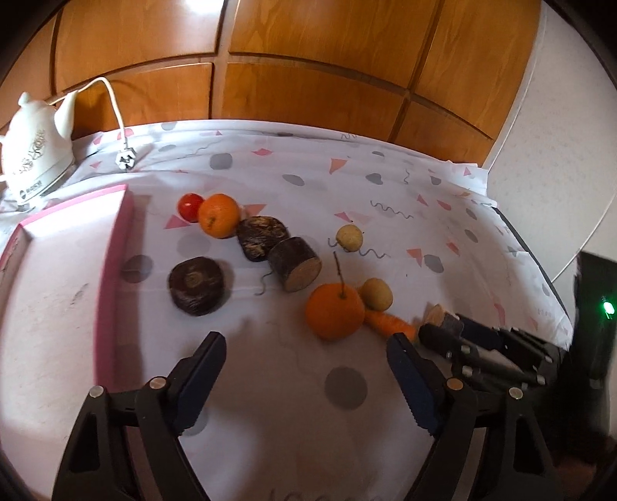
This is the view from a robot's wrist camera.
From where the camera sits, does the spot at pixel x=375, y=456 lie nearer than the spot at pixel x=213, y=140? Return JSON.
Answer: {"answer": true}
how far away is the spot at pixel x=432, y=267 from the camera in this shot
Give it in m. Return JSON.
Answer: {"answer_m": 0.251}
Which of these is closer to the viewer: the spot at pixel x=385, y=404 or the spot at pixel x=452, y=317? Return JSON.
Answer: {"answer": "spot at pixel x=385, y=404"}
